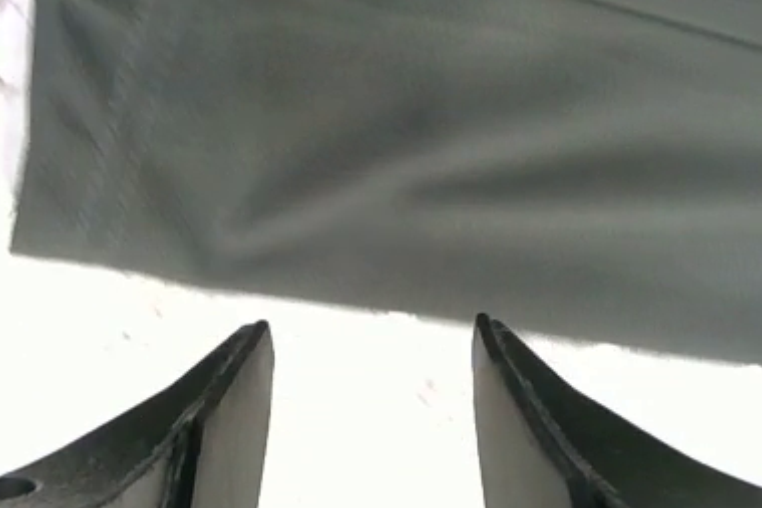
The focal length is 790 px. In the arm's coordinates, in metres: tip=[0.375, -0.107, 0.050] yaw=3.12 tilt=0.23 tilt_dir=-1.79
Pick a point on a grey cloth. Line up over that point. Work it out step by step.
Grey cloth: at (612, 49)
Going straight down, the gripper lands at: (360, 213)
Error right in the picture ~ 0.052 m
Error up in the picture ~ 0.040 m
Picture right, in the arm's axes = (cos(yaw), sin(yaw)) = (cos(3.12), sin(3.12)) = (-1.000, 0.022)
Picture up, in the arm's axes = (-sin(yaw), cos(yaw)) = (-0.022, -1.000)
Move = error right * picture right + error up * picture up = 0.052 * (-1.000, 0.022) + 0.040 * (-0.022, -1.000) = (-0.053, -0.039) m
New position = tip + move = (0.375, -0.107) + (-0.053, -0.039) = (0.322, -0.146) m
Distance to move = sqrt((-0.053)**2 + (-0.039)**2) = 0.066 m
Lined up already (within 0.02 m)? 0.066 >= 0.02, so no
